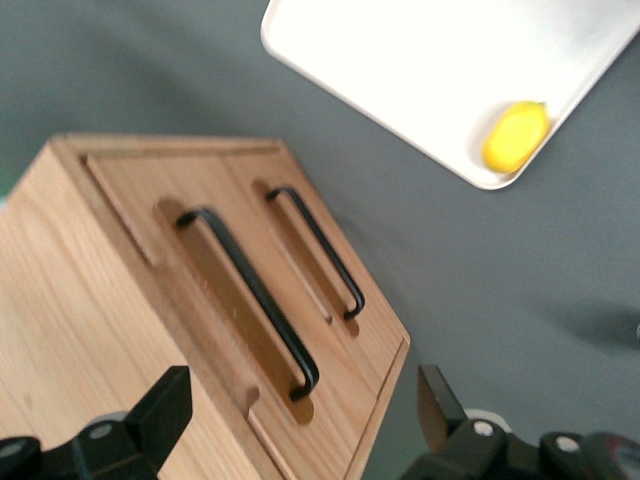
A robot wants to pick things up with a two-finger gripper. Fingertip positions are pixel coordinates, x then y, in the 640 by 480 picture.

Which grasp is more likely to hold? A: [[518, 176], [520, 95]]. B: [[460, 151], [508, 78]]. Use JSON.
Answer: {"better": "A", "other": "misses"}

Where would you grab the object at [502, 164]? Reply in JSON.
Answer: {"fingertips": [[486, 121], [543, 154]]}

